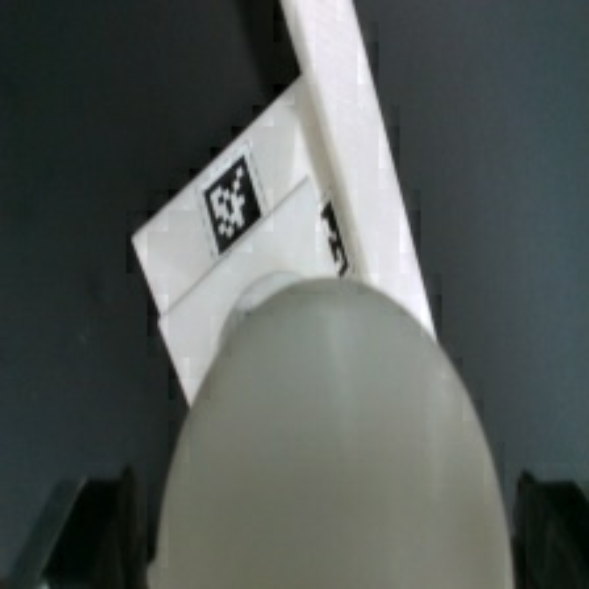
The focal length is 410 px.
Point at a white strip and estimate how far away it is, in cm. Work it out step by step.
Position in the image: (327, 35)
Opposite edges: (336, 173), (391, 157)
Apparent size = √((391 − 336)² + (173 − 157)²) = 57 px
True size ≈ 2.4 cm
Depth = focal length × true size / apparent size = 410 × 2.4 / 57 = 17.3 cm
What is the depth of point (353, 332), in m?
0.074
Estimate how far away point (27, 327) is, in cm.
19.0
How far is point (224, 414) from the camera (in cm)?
7.0
